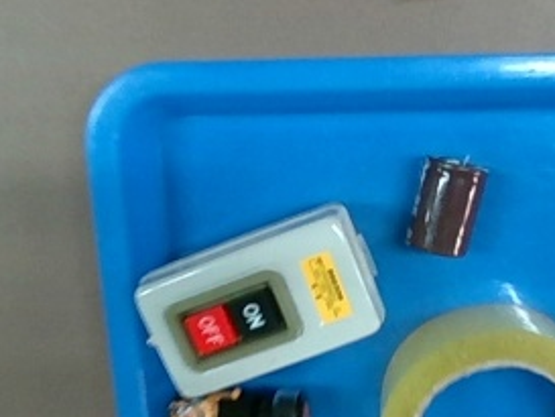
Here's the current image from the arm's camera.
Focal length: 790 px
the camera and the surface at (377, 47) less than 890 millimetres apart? Yes
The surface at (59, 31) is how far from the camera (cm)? The camera is 39.3 centimetres from the surface at (59, 31).
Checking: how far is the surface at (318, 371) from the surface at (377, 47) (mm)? My estimate is 162 millimetres.
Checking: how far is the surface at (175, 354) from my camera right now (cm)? Roughly 35.1 centimetres from the viewpoint.
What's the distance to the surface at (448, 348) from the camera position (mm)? 343 millimetres, roughly.
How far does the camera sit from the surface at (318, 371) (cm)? Around 40.2 centimetres.
